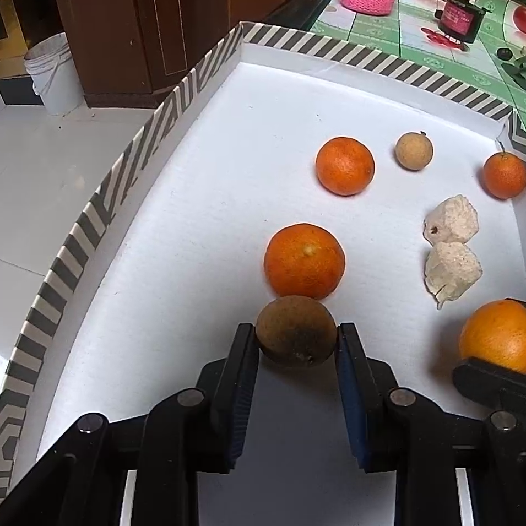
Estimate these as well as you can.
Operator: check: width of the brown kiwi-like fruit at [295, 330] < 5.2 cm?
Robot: Yep
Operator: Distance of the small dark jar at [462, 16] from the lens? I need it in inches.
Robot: 13.5 in
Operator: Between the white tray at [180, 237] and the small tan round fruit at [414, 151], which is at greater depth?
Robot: The small tan round fruit
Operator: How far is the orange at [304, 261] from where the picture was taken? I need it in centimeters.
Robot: 12.8 cm
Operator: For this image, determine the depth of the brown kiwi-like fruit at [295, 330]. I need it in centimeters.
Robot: 10.9 cm
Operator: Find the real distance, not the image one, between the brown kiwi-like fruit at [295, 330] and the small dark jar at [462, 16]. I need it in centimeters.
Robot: 47.2 cm
